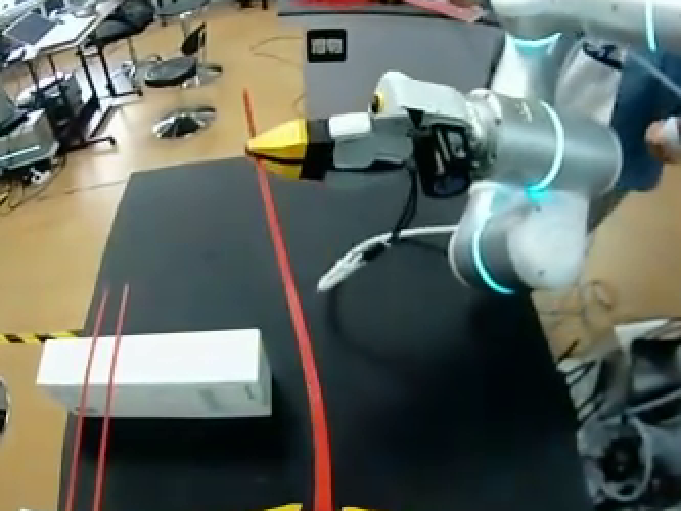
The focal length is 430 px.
Input: Give me the range from the camera to the spot at (270, 428). In inches, please. No need to be exact.
Output: 19
Input: Is the spot at (669, 503) nearer the camera than the spot at (131, 477), or is it the reverse?
Output: spot at (131, 477)
Input: What's the length of the vector from the spot at (455, 62) to the spot at (131, 477)? In inches, please. No need to be exact.
Output: 71
Input: The spot at (455, 62) closer than 40 inches to the lens?
Output: no
Input: Identify the one closer to the camera: the spot at (524, 338) or the spot at (7, 137).
Output: spot at (524, 338)
